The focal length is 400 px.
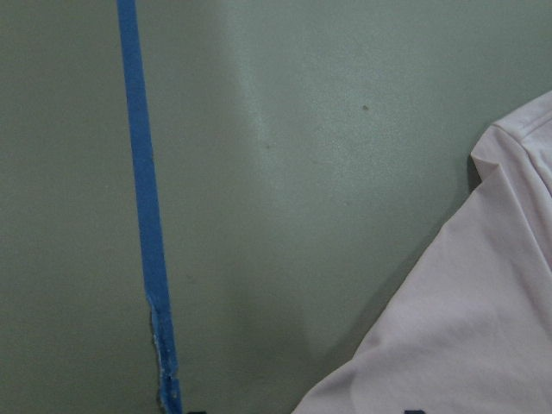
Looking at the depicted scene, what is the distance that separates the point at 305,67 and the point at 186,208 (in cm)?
10.5

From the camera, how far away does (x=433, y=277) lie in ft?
0.646

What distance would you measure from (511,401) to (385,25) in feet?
0.698

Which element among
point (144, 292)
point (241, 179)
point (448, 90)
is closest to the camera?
point (144, 292)

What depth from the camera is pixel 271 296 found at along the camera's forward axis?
0.606 feet

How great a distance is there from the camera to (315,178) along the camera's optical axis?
206 millimetres

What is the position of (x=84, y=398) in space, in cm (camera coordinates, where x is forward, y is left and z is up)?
(16.3, 7.8, -7.7)

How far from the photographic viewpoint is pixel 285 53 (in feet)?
0.747

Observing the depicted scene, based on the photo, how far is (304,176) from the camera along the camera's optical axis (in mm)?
205

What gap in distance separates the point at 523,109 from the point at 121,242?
235mm

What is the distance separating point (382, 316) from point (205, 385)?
0.085 m

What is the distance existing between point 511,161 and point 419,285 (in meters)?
0.094

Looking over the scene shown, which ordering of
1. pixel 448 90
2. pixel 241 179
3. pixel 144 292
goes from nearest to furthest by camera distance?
pixel 144 292 < pixel 241 179 < pixel 448 90

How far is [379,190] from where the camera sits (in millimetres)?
208

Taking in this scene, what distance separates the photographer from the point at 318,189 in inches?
8.04

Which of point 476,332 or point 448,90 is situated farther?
point 448,90

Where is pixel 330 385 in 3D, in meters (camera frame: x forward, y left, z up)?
(0.175, -0.024, -0.077)

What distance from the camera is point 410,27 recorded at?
0.805ft

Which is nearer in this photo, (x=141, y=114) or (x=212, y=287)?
(x=212, y=287)

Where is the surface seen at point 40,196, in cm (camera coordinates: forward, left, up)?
(18.6, 10.9, 0.6)

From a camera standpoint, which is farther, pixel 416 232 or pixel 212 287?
pixel 416 232

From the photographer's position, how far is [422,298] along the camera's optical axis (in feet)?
0.632
